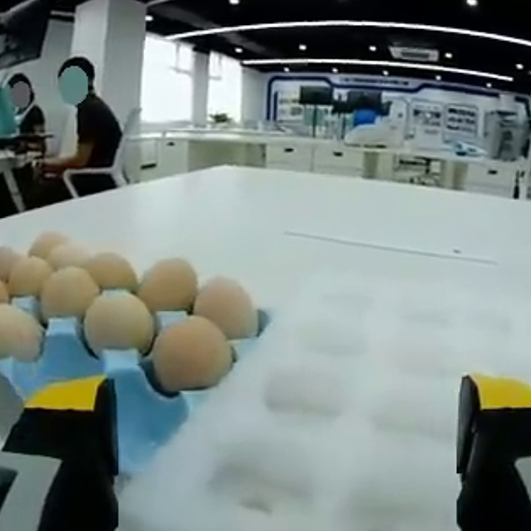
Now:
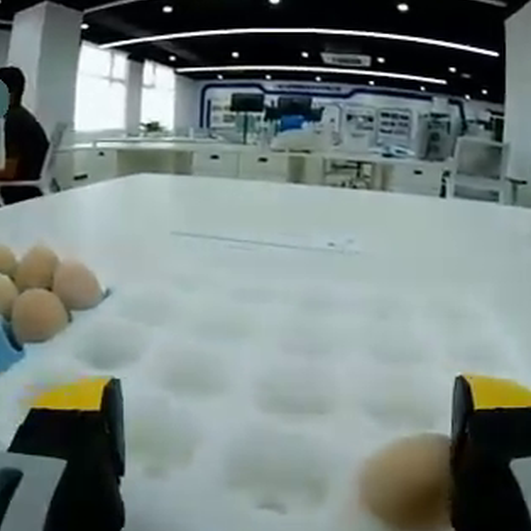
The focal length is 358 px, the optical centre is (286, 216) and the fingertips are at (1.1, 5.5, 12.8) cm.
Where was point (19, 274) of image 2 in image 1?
[145, 290]
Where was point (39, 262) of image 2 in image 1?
[171, 276]
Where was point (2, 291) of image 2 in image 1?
[127, 316]
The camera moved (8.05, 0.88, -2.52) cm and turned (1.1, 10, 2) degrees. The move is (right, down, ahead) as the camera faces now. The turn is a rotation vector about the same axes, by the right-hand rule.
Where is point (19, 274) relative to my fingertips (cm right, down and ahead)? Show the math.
In image 1: (145, 290)
Lens distortion: too large to triangulate
Depth ≈ 21.7 cm
Right of the camera ≈ -20.6 cm
Down from the camera ≈ 4.5 cm
From the fingertips = (right, down, depth) − fingertips = (-20.6, 4.5, 21.7) − (1.1, 5.5, 12.8) = (-21.7, -1.0, 8.9) cm
If I closed now, would that point be between the fingertips? no
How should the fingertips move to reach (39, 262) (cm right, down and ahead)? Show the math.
In image 1: (171, 276)
Lens distortion: too large to triangulate
Depth ≈ 22.6 cm
Right of the camera ≈ -19.0 cm
Down from the camera ≈ 3.6 cm
From the fingertips = (right, down, depth) − fingertips = (-19.0, 3.6, 22.6) − (1.1, 5.5, 12.8) = (-20.1, -1.9, 9.8) cm
If I closed now, would that point be between the fingertips? no
